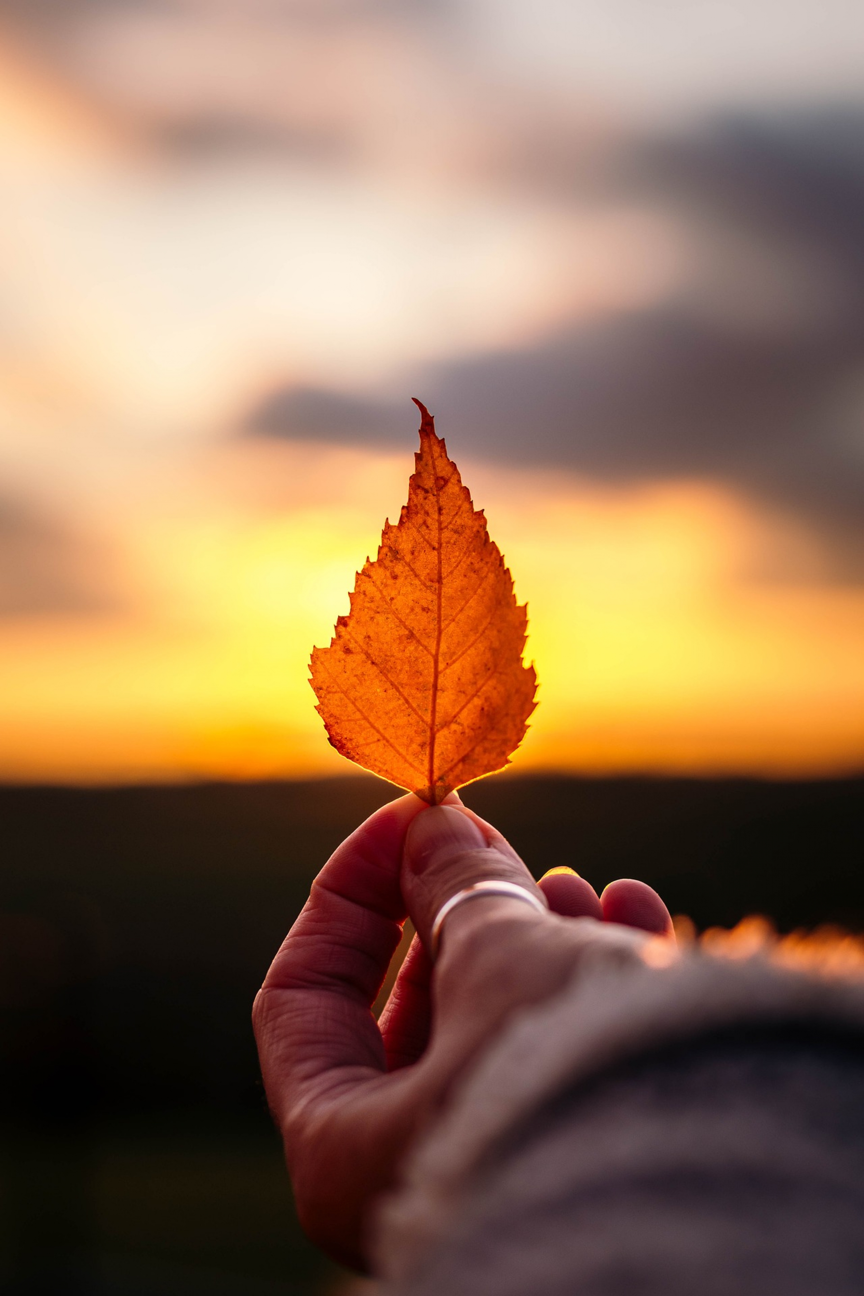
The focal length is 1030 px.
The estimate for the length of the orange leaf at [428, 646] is 7 centimetres.
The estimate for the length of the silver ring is 2 centimetres.
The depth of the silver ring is 18 centimetres.
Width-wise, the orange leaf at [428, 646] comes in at 4 centimetres.
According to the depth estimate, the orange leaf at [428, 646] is 20 centimetres from the camera.
